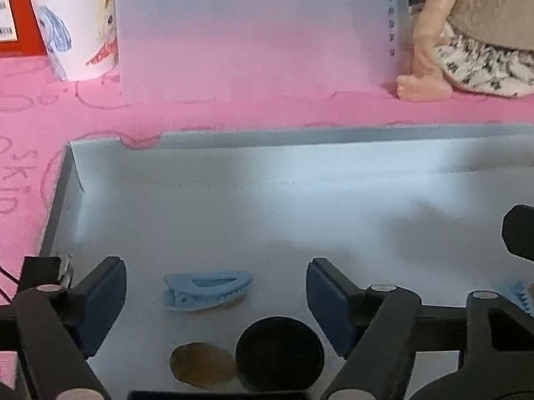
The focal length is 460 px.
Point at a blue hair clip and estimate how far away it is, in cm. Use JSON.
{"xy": [207, 290], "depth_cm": 18.8}
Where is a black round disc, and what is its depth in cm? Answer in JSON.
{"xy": [280, 353], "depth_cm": 16.3}
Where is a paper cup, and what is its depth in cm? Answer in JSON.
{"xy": [77, 17], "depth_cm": 30.4}
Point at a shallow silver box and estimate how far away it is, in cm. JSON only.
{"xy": [346, 142], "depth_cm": 24.1}
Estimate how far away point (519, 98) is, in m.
0.335
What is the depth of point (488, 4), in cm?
31.6
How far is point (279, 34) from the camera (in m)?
0.329
